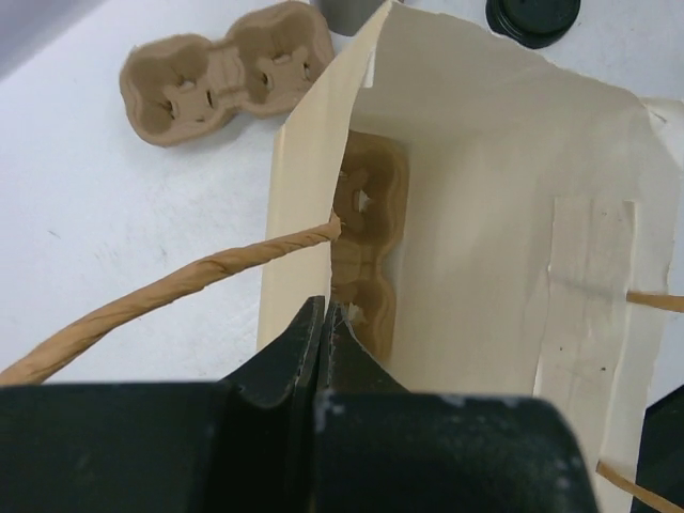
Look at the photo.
Question: Distance from point [164, 112] to point [30, 274], in mm? Digits only.
Answer: 242

Question: Along the viewing direction, how far away is point [383, 300], in mm? Digits only.
Answer: 329

Question: How much distance lies between point [64, 66] and point [317, 27], point to point, in mm? Digits only.
Answer: 307

